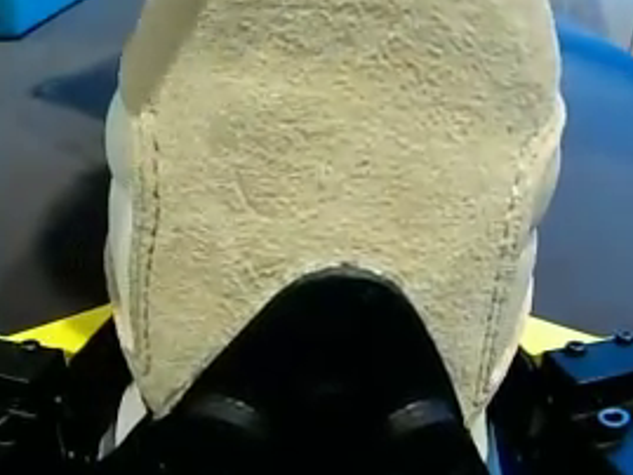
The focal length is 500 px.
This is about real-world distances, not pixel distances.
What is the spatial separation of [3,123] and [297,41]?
0.785 feet

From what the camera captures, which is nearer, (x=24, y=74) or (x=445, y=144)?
(x=445, y=144)

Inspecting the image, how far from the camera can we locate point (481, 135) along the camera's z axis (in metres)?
0.066

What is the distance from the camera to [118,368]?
9.6cm

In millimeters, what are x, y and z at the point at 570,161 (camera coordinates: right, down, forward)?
(141, -36, 249)

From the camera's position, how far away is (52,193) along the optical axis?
187 mm

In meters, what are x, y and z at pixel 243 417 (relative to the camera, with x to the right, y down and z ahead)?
(-0.010, 0.025, 0.064)

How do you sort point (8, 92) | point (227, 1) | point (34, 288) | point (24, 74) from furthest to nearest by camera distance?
point (24, 74) → point (8, 92) → point (34, 288) → point (227, 1)

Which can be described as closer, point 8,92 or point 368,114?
point 368,114

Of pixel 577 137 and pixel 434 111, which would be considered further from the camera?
pixel 577 137

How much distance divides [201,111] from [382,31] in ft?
0.089

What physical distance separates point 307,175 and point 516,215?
32 millimetres

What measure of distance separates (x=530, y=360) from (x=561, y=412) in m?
0.014

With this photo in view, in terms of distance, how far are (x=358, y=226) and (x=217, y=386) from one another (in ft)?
0.097

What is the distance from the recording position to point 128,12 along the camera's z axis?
0.427m

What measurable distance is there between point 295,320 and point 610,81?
17.19 inches

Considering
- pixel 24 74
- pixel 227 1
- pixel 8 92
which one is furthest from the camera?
pixel 24 74

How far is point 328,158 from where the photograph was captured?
65 mm

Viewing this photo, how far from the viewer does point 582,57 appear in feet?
1.414

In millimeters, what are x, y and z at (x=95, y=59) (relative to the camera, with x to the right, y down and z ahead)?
(-160, -121, 314)

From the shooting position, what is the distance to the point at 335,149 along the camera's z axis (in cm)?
6.5

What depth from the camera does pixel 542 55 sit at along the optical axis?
0.065 m

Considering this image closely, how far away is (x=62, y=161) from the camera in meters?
0.208
